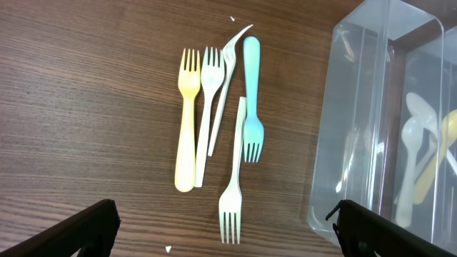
How far away from the fingertips is the container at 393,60? Roughly is fine. Write numbers in words. Answer: fifteen inches
What depth does the camera see the yellow spoon at 425,179 at? Roughly is fine. Write numbers in words. Answer: fourteen inches
4 inches forward along the gripper axis — would that still leave it short of the yellow fork at 189,73? Answer yes or no. Answer: yes
Fingertips: closer than 14 inches to the white fork at 230,200? Answer yes or no. Answer: yes
